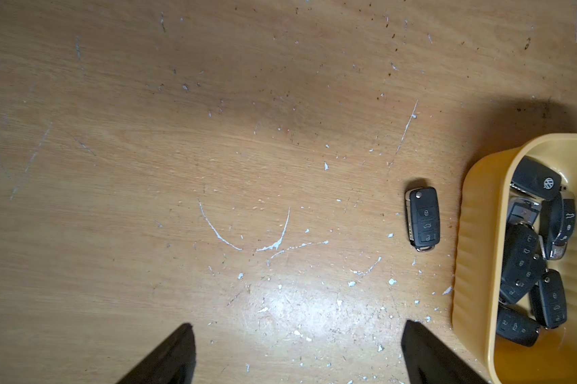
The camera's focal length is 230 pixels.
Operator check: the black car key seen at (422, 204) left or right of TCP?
right
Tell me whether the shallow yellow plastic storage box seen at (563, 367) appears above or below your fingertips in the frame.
The shallow yellow plastic storage box seen at (563, 367) appears below the fingertips in the frame.
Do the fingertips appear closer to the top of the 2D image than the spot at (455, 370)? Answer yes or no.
Yes.
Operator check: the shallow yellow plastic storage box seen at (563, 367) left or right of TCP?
right
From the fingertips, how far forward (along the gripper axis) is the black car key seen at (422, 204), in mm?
161mm in the pointing direction.
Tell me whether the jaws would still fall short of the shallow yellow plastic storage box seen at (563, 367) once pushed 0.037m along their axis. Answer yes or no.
Yes
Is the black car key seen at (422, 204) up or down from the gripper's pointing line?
In the end effector's frame, pointing straight at the black car key seen at (422, 204) requires the gripper to move down.
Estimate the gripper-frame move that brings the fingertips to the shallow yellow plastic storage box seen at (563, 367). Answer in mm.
It's 311mm to the right, 189mm down and 91mm forward.
